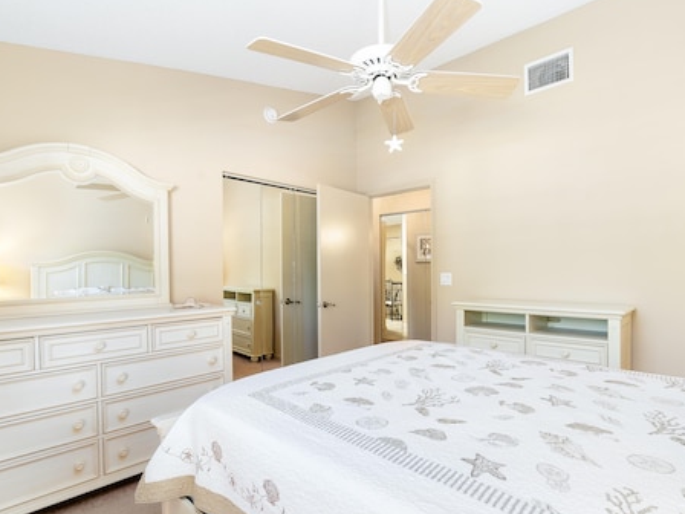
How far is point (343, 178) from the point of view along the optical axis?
4.19 m

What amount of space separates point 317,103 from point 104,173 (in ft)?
5.24

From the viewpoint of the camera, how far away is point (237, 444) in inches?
47.8

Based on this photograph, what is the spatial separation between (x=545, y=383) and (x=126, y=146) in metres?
2.91

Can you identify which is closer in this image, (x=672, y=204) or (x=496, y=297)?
(x=672, y=204)

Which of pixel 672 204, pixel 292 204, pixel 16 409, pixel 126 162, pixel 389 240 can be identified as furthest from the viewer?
pixel 389 240

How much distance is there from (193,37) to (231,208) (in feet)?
6.21

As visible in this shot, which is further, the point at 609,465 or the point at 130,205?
the point at 130,205

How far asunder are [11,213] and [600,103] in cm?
372

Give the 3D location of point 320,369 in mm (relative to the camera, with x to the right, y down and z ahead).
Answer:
(-95, 501, 1789)

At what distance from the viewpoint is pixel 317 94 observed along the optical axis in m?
3.88

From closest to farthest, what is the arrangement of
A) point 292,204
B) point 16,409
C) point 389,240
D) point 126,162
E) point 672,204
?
point 16,409 → point 672,204 → point 126,162 → point 292,204 → point 389,240

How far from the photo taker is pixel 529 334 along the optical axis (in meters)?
2.66

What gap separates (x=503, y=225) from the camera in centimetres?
314

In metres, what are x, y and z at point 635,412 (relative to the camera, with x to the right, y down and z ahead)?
(0.93, 0.49, 1.25)

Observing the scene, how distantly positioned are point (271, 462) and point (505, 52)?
10.6ft

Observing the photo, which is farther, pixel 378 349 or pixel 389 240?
pixel 389 240

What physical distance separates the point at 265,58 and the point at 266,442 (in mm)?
2777

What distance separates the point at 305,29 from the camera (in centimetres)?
273

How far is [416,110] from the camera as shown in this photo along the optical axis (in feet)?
12.2

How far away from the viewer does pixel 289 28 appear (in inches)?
107

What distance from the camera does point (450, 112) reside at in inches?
137

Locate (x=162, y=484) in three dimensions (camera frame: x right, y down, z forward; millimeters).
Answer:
(-612, 779, 1382)
